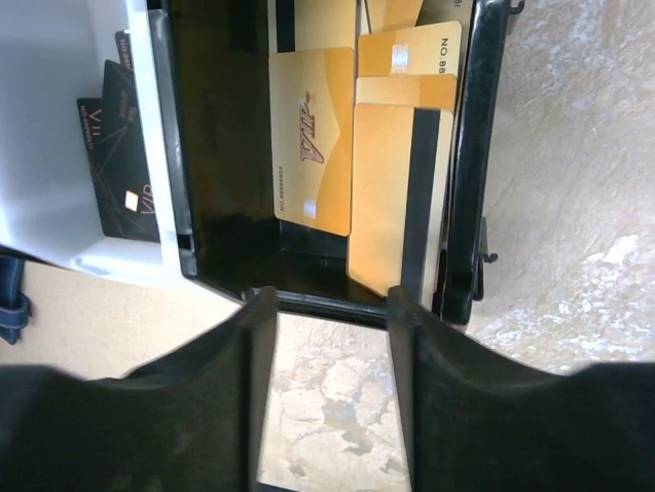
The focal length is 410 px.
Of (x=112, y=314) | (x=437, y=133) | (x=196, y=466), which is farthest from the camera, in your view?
(x=112, y=314)

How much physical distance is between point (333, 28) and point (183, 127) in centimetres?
7.9

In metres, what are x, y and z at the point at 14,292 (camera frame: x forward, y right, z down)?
(0.352, -0.273, 0.041)

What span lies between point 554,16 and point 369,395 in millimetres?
227

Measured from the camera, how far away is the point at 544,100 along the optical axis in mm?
176

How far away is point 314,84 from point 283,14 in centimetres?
3.8

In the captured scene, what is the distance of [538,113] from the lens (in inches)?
7.03

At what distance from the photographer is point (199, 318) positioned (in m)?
0.293

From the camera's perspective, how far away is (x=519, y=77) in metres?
0.177

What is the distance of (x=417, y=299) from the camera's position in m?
0.173

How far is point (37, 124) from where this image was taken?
220 mm

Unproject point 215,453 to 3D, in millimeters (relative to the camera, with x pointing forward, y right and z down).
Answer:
(78, -22, 41)

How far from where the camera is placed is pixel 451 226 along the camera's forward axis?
131mm

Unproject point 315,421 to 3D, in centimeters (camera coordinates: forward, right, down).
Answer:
(28.8, -0.9, 12.6)

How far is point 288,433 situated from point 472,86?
10.76 inches

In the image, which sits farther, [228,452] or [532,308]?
[532,308]

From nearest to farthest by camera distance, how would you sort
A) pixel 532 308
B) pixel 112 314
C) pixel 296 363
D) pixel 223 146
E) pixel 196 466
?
pixel 196 466 → pixel 223 146 → pixel 532 308 → pixel 296 363 → pixel 112 314

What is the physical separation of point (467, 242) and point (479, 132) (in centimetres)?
3.4

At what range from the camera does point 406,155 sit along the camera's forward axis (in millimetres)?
161

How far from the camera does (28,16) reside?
0.688 feet

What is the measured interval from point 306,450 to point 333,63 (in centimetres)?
26.5

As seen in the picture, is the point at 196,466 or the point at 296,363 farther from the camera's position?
the point at 296,363

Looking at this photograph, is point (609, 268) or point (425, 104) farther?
point (609, 268)
